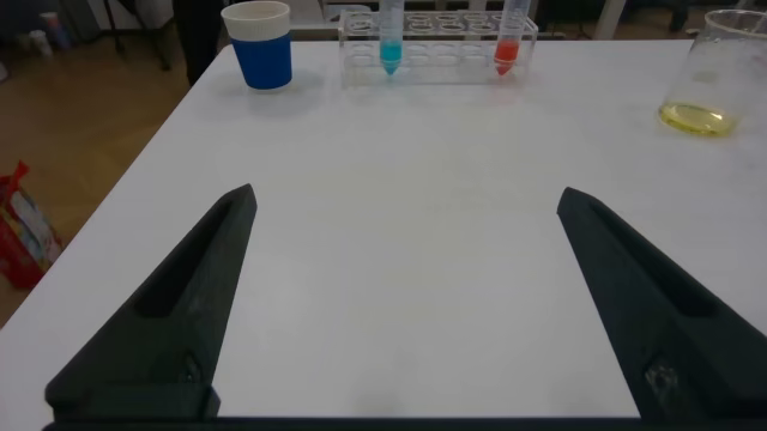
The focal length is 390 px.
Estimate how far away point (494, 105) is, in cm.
46.4
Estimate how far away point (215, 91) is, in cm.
49.3
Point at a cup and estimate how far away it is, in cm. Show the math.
Location: (267, 66)
Opposite edges: (232, 46), (289, 44)
Apparent span = √((289 - 232)² + (46 - 44)²) = 57 px
True span ≈ 6.5 cm
Depth = focal length · true span / apparent span = 390 · 6.5 / 57 = 44.5 cm
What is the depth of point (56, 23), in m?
2.458
